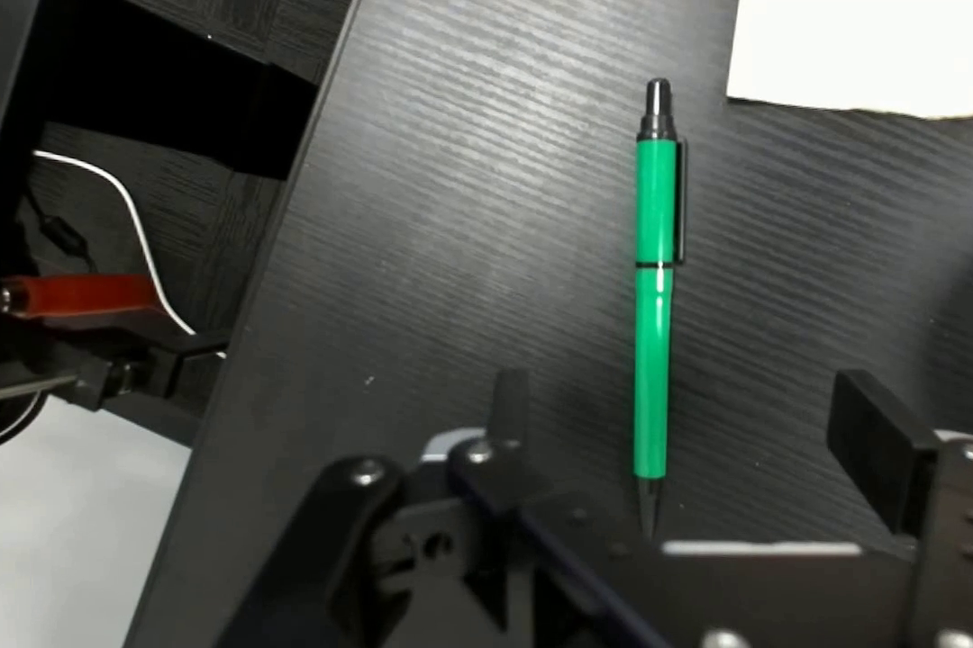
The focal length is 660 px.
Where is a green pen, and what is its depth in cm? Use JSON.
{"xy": [660, 158], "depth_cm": 19.4}
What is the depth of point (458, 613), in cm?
22.6
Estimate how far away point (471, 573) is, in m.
0.119
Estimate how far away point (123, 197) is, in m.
1.137
